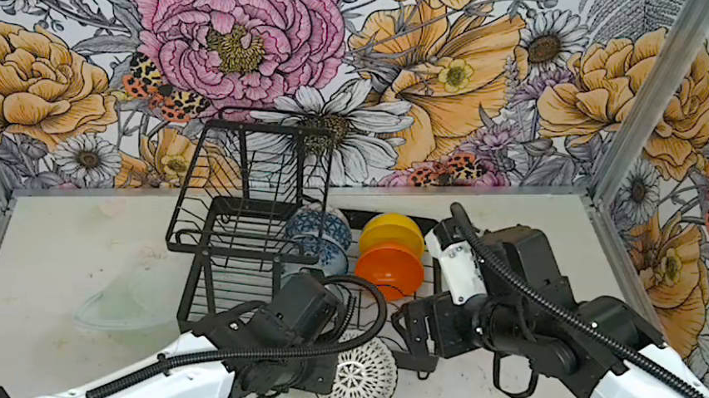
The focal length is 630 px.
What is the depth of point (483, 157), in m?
1.23
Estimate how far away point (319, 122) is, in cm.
115.9
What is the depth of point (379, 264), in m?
1.03
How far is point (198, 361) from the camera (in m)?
0.55
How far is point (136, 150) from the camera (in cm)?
120.4
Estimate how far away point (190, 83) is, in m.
1.09
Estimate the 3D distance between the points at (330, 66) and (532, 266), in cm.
61.3
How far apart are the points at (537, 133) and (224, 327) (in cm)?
83.9
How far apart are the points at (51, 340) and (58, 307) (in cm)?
6.6
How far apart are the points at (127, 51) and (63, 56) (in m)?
0.11
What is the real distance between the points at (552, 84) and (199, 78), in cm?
61.1
